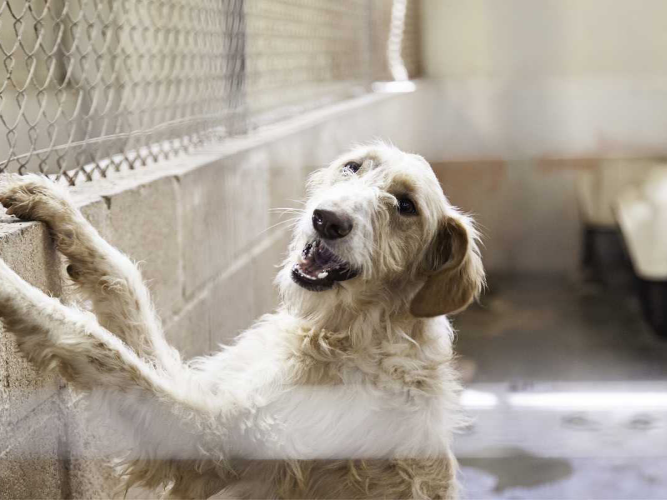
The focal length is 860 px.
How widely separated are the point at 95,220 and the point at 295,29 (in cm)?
375

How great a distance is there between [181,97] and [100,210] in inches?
73.0

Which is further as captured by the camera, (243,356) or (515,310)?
(515,310)

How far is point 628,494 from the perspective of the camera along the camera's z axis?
3.40 meters

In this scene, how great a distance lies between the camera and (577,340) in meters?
5.74

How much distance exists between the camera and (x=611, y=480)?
3.55m

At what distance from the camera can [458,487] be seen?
198 cm

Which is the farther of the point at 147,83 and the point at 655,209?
the point at 655,209

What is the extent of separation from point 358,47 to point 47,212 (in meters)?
6.12

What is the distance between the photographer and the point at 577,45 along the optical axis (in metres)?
1.64

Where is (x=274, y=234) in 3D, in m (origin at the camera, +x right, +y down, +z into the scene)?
(-0.28, -0.08, 4.15)

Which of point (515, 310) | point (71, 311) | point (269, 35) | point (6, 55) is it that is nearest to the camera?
point (71, 311)

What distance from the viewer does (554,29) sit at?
1.60m

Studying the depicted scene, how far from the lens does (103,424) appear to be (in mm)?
1765

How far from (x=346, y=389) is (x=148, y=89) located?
2291 mm

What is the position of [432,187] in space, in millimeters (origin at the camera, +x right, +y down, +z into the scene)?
(253, -158, 2172)

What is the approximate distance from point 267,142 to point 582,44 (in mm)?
2467

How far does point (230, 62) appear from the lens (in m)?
3.92

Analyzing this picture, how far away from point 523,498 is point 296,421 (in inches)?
77.2

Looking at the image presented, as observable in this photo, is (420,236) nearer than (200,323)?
Yes

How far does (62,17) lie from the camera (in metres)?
2.24

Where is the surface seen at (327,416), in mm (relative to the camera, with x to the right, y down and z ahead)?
(-13, 358, 1841)

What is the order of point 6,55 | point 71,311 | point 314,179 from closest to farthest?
1. point 71,311
2. point 6,55
3. point 314,179
